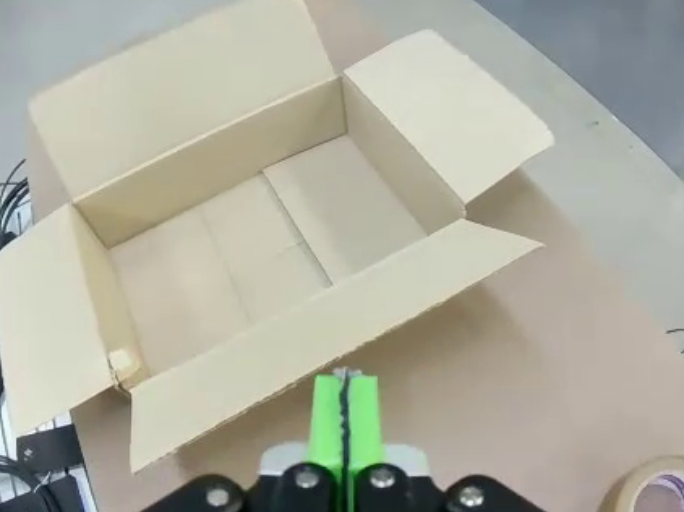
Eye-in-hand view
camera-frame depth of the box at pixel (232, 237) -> About 67.5 centimeters
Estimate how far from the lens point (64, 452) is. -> About 67.8 centimeters
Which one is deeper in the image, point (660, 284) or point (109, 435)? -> Point (660, 284)
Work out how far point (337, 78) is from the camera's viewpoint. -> About 67.1 centimeters
